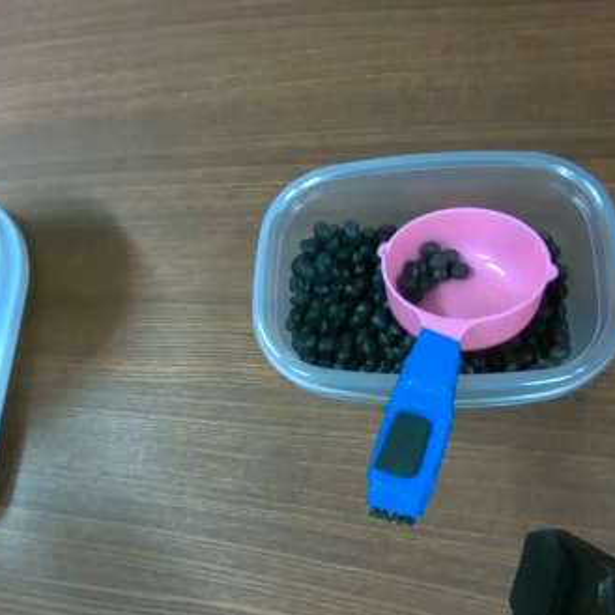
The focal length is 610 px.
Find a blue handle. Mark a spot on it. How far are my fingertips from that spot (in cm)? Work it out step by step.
Where the fingertips would meet: pixel (239, 558), depth ~ 9.5 cm
Blue handle: pixel (415, 430), depth ~ 23.3 cm
Forward = object depth - fingertip depth = 23.3 - 9.5 = 13.8 cm
Right of the fingertips ~ 6.8 cm
Down from the fingertips ~ 0.2 cm
Total distance = sqrt(forward**2 + right**2 + down**2) = sqrt(13.8**2 + 6.8**2 + 0.2**2) = 15.4 cm
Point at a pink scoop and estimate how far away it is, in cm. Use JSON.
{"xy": [511, 279], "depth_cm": 29.9}
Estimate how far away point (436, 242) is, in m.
0.312
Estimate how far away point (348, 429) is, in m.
0.331
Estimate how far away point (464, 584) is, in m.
0.292
